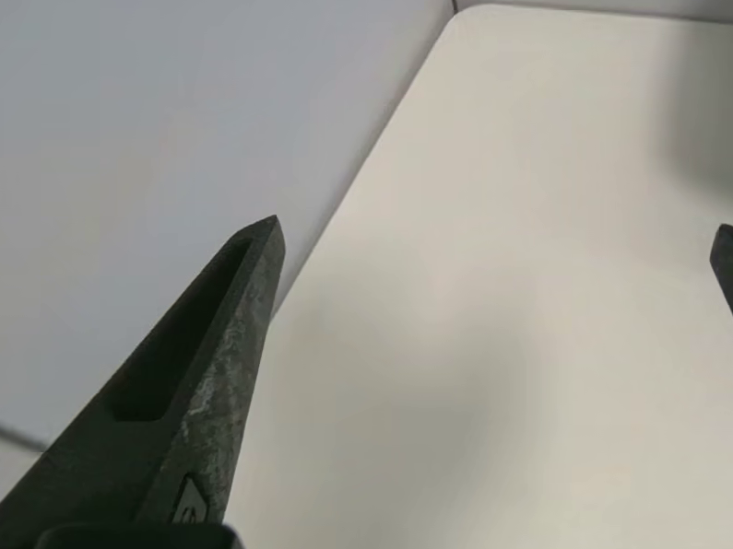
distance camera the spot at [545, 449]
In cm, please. 26.7 cm.
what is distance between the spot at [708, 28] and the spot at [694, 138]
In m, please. 0.109 m.
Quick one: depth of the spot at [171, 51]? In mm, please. 252 mm.
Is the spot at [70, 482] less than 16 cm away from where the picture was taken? Yes.
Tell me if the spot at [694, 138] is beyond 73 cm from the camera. No.
